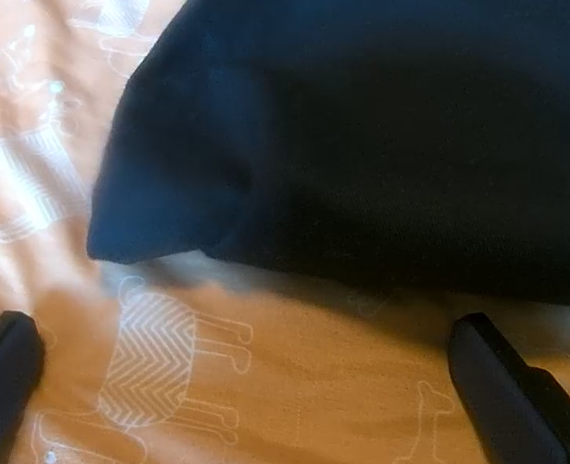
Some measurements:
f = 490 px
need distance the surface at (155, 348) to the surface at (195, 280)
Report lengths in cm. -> about 2 centimetres
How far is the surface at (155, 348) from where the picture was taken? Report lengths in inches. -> about 4 inches
